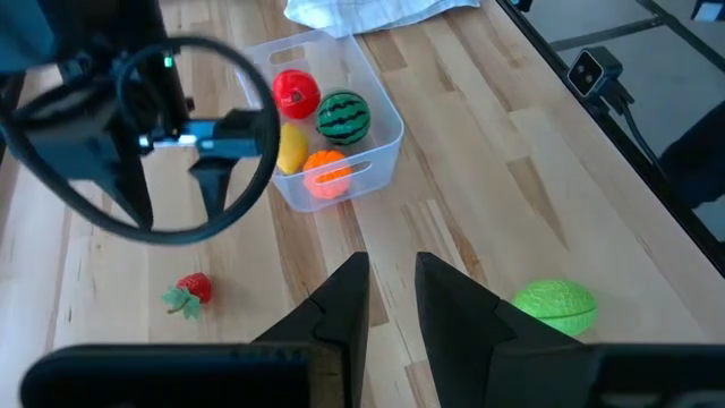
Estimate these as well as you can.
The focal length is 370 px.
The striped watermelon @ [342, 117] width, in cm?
Best guess: 5.9cm.

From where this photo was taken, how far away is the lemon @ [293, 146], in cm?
39.9cm or so.

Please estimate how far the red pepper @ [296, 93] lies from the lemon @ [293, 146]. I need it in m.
approx 0.082m

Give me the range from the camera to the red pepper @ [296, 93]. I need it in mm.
Approximately 440mm.

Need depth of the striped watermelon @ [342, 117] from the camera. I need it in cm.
39.9cm or so.

